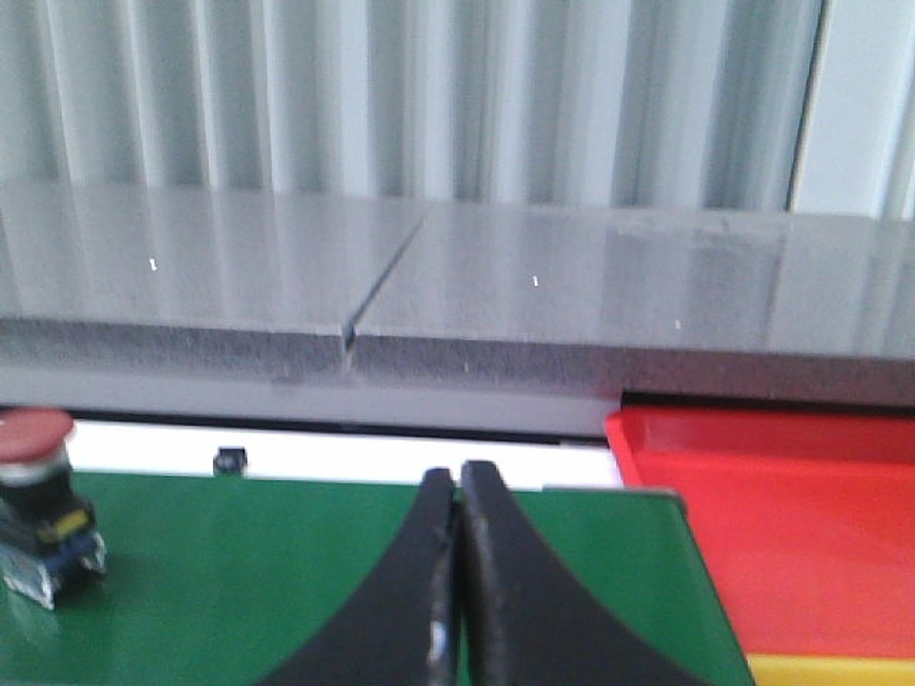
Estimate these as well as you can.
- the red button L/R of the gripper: left
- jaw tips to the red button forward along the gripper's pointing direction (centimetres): 16.2
